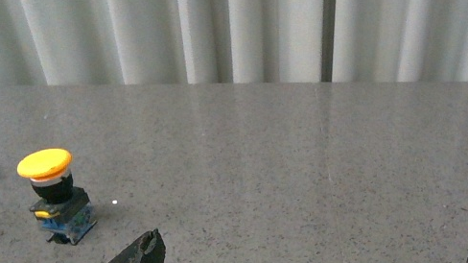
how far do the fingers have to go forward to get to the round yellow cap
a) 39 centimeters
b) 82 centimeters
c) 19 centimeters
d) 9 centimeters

c

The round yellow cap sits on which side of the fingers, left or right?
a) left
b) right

a

